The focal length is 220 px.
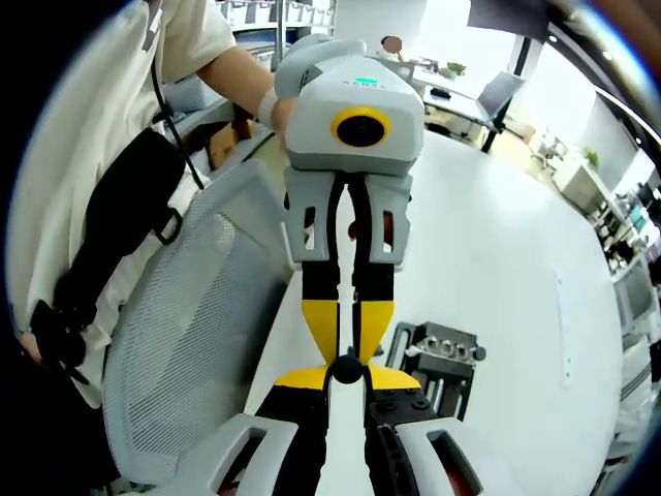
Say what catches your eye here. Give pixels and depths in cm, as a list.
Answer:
- vise (443, 354): 22.9 cm
- desk (497, 227): 41.4 cm
- stopper (346, 369): 11.7 cm

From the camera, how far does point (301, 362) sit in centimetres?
26.4

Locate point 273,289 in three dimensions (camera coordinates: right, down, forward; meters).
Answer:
(-0.114, 0.046, 0.352)

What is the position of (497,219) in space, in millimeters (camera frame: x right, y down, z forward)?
(379, -104, 428)

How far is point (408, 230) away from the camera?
13.5 centimetres

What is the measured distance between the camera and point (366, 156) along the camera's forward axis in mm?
111

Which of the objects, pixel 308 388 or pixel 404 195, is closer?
pixel 308 388

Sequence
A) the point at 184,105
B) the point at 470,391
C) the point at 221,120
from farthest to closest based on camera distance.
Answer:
the point at 221,120, the point at 184,105, the point at 470,391

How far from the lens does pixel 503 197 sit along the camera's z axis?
480mm

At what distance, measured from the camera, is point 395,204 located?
0.135m

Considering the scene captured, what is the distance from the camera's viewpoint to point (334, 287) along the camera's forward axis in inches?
5.02

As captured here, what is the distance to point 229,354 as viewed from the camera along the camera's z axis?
263mm

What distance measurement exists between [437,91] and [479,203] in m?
0.606

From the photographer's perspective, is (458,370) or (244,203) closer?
(458,370)

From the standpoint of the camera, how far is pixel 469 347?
0.775ft

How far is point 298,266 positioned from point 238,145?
1998 mm

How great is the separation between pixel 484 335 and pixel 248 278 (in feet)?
1.276

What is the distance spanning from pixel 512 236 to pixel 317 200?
0.510m
